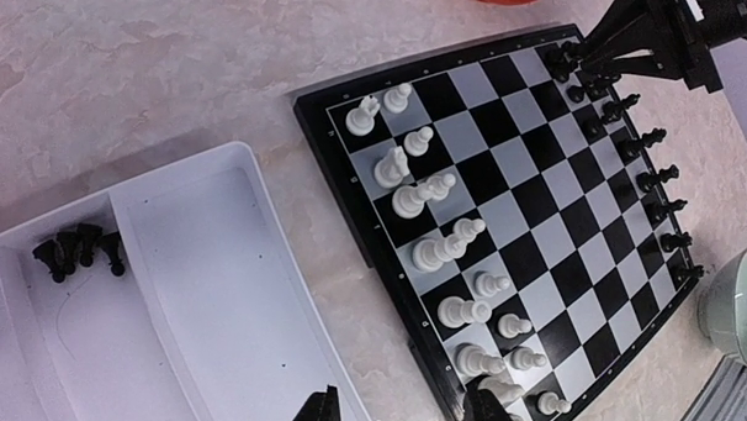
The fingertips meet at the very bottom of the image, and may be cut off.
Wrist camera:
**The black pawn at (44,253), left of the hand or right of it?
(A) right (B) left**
(B)

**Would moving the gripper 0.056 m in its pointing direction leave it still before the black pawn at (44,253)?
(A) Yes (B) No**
(A)

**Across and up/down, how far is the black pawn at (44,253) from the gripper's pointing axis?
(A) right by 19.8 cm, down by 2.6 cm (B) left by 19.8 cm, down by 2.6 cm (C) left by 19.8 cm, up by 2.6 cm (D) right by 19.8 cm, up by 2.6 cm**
(B)

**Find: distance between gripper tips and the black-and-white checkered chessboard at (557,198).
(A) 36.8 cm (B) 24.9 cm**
(B)

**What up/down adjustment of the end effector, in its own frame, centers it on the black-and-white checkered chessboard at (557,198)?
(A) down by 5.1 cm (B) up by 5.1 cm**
(A)

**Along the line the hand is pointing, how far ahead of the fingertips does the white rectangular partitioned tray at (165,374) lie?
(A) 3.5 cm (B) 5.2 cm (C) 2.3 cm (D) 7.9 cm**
(D)

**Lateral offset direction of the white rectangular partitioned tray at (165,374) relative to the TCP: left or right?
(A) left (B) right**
(A)

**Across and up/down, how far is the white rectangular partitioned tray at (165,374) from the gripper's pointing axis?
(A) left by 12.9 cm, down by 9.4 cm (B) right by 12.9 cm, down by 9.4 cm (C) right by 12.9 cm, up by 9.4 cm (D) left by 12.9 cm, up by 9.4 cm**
(A)

